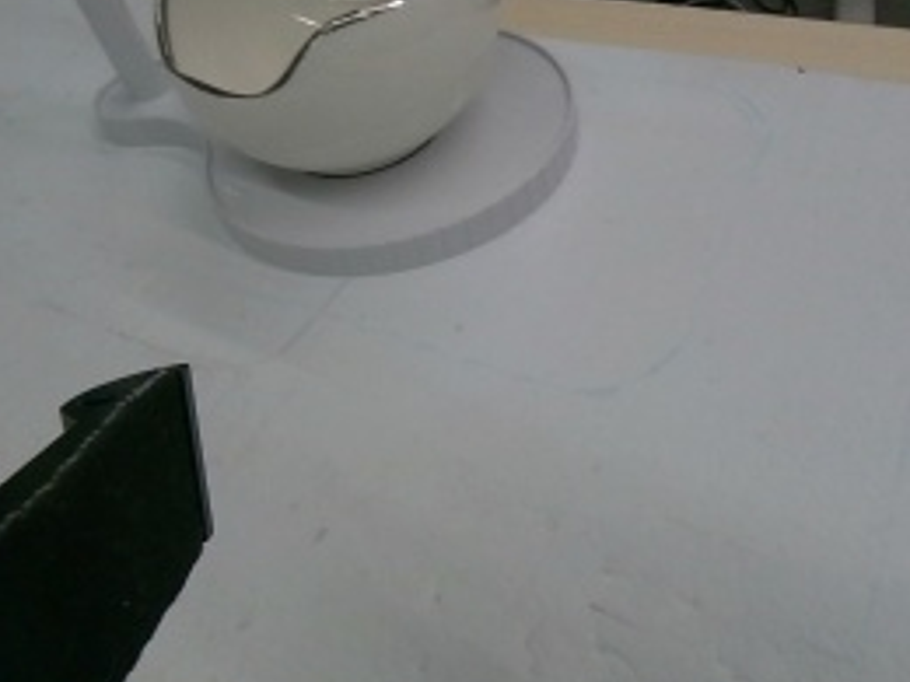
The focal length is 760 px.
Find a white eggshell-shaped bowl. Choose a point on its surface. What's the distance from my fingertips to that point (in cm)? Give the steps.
Where the fingertips would meet: at (542, 407), depth ≈ 11.2 cm
White eggshell-shaped bowl: at (327, 40), depth ≈ 24.6 cm
Forward = object depth − fingertip depth = 24.6 − 11.2 = 13.4 cm
Right of the fingertips ≈ -5.9 cm
Down from the fingertips ≈ -11.1 cm
Total distance = √(forward² + right² + down²) = √(13.4² + (-5.9)² + (-11.1)²) = 18.4 cm
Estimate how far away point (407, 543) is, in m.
0.225
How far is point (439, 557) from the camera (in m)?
0.221
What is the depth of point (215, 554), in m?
0.232
